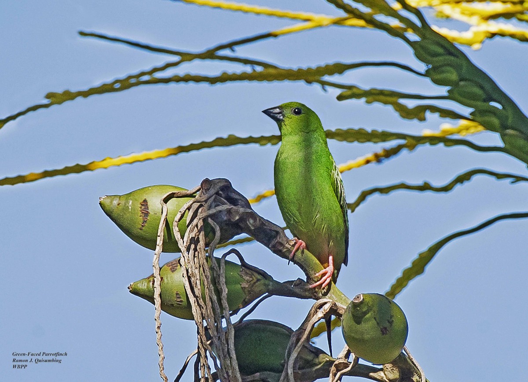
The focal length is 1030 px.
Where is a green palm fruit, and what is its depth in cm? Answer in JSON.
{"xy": [179, 298], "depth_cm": 41.2}
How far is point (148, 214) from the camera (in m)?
0.42
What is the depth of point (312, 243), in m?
0.52
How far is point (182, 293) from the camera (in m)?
0.41
